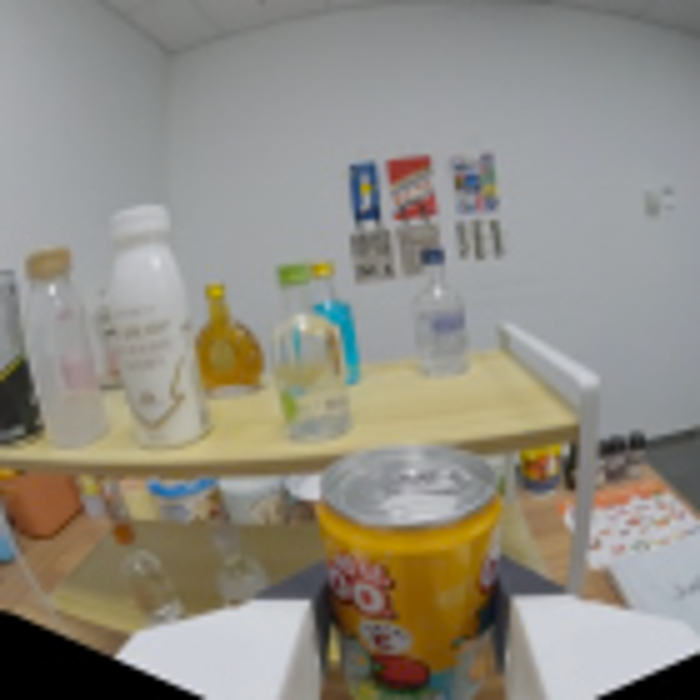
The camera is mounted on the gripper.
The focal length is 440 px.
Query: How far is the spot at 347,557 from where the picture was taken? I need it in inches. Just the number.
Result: 3.7
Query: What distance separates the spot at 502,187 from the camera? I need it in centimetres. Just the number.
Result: 187.0
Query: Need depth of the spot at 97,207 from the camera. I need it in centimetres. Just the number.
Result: 147.9
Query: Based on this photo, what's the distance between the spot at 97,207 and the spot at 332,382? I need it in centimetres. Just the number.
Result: 171.5
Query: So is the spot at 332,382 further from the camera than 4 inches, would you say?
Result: yes
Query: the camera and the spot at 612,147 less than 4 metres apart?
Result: yes
